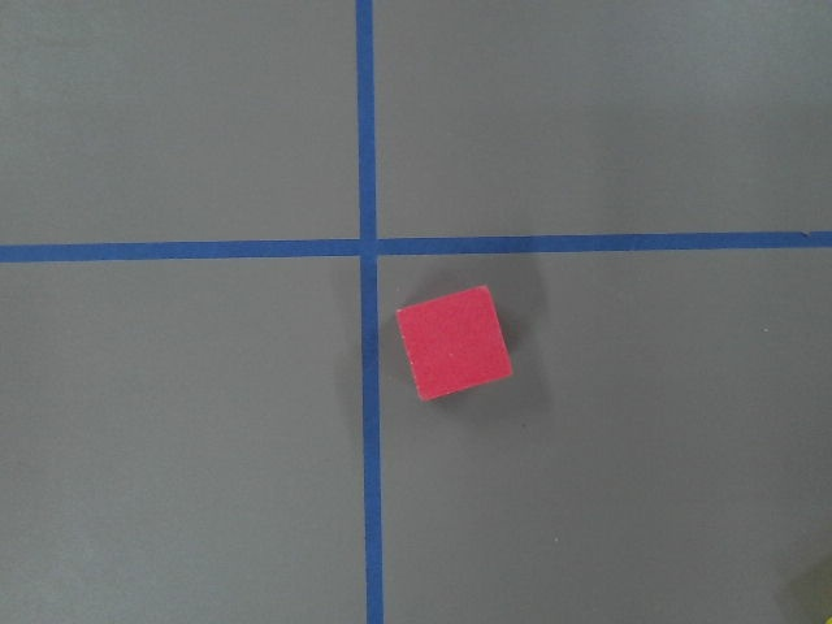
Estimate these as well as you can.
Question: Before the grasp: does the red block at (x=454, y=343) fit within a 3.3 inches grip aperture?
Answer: yep

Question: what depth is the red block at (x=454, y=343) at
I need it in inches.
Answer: 12.1

